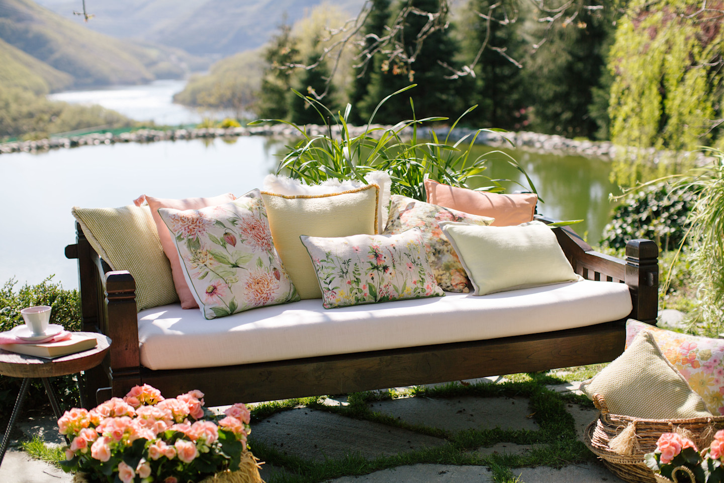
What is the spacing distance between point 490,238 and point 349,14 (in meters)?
24.5

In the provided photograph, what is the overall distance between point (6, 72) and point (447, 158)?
18860 mm

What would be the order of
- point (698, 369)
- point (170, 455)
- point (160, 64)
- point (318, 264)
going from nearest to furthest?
point (170, 455)
point (698, 369)
point (318, 264)
point (160, 64)

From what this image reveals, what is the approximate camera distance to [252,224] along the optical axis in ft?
6.86

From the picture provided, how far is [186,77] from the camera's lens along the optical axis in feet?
94.8

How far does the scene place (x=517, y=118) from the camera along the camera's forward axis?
17.7 m

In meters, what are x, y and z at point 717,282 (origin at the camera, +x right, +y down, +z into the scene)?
(1.74, 0.20, 2.73)

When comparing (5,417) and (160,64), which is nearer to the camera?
(5,417)

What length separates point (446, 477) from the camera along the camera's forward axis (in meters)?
1.78

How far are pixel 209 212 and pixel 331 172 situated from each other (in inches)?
32.2

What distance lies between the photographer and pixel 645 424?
5.36ft

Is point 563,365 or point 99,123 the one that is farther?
point 99,123

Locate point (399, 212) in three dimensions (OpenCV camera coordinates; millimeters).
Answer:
(166, -130, 2473)

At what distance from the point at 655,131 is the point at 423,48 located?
1098cm

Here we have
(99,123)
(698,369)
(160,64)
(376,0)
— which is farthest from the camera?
(160,64)

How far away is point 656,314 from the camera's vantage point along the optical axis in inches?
85.1

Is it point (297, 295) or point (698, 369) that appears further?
point (297, 295)

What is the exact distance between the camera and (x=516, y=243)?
2.29 meters

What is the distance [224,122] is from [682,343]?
1906 centimetres

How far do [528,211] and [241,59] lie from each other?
1204 inches

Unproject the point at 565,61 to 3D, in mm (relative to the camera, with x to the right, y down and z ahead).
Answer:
(5678, -5018, 15602)

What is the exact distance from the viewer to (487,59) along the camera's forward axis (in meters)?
17.0

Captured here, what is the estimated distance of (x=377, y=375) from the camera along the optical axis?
1.90 metres
